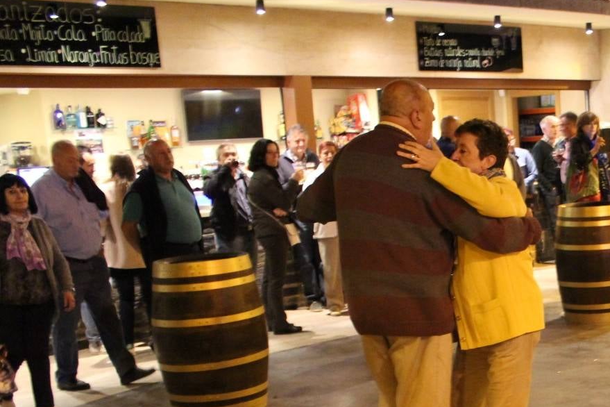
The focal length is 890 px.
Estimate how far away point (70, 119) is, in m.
9.01
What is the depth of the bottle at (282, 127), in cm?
1000.0
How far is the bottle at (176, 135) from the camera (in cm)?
997.7
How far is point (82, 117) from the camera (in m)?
9.04
